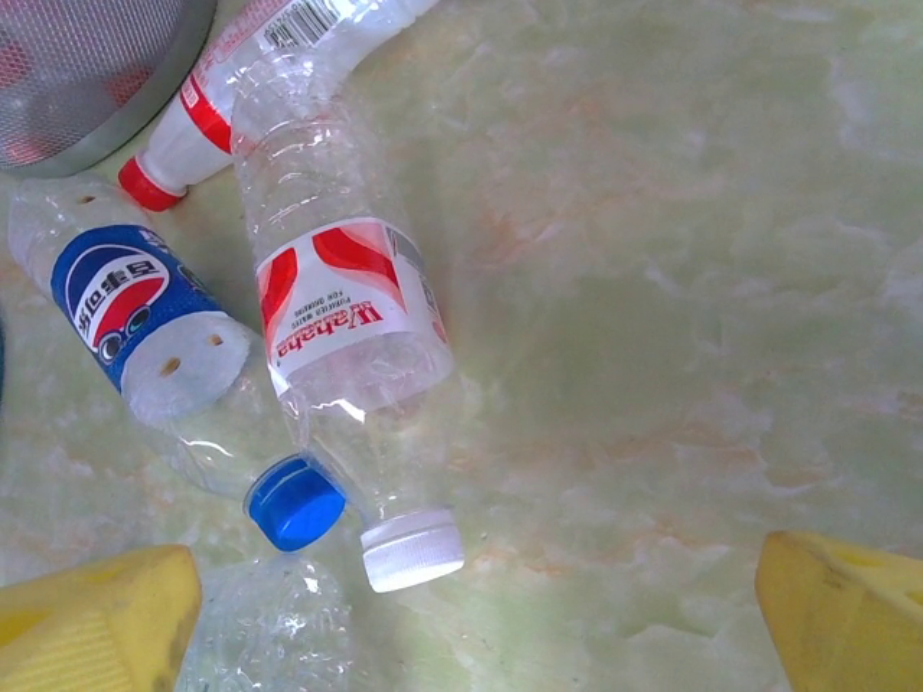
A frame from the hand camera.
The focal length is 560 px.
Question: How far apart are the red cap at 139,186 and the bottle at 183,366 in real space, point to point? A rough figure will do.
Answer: About 6 inches, straight-line.

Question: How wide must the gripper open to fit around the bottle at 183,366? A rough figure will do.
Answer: About 2 inches.

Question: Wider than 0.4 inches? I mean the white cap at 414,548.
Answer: Yes

